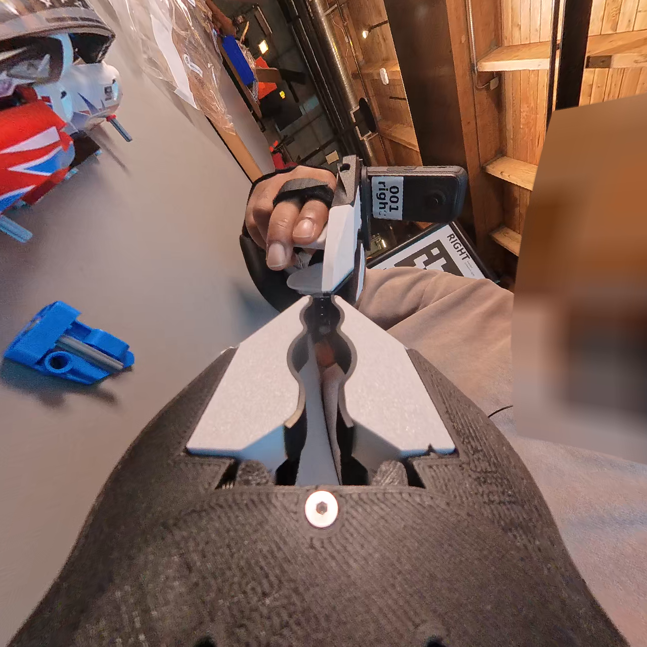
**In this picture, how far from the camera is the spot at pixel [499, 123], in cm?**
I'd estimate 359.6 cm.

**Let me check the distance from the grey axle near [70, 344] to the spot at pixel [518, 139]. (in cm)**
I get 484.7 cm.

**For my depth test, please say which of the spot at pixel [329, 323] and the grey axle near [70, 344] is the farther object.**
I'd go with the spot at pixel [329, 323].

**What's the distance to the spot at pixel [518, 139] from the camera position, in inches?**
It's 136.3 in away.

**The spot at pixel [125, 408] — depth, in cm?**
It's roughly 11.6 cm from the lens.

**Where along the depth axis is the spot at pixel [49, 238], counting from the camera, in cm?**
Close to 12.3 cm.

